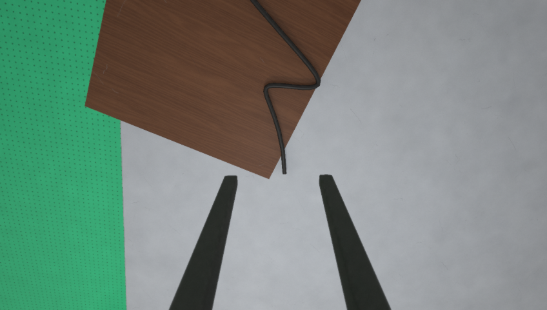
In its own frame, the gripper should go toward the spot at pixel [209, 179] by 109 mm to the left and 165 mm down.
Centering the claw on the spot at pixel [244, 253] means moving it 58 mm to the left and 319 mm down.
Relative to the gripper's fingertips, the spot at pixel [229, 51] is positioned 63 mm to the left, 30 mm up and 273 mm forward.
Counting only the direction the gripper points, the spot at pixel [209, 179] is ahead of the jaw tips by 262 mm.
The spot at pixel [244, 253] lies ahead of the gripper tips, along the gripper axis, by 255 mm.
